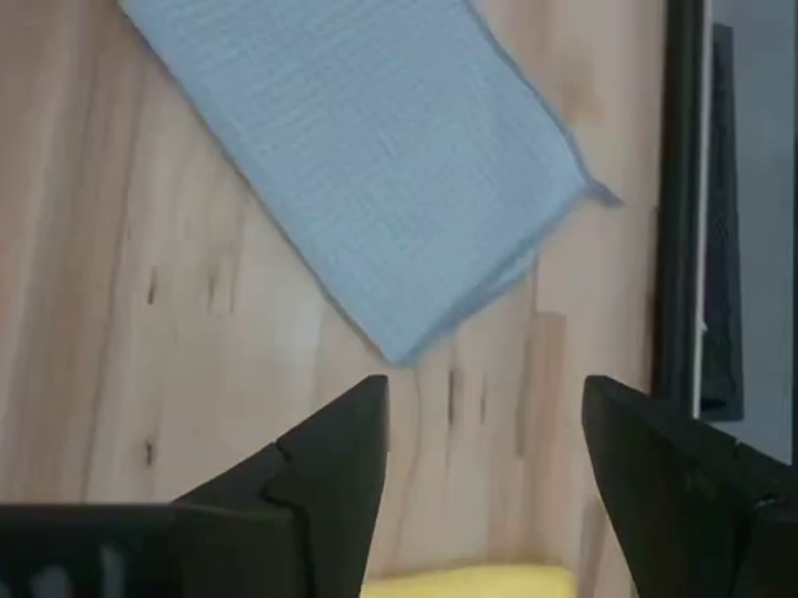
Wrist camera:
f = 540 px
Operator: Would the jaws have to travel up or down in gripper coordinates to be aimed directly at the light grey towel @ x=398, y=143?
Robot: Up.
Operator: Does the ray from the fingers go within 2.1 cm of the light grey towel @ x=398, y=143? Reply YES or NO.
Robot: NO.
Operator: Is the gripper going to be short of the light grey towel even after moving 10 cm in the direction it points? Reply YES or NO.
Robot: YES.
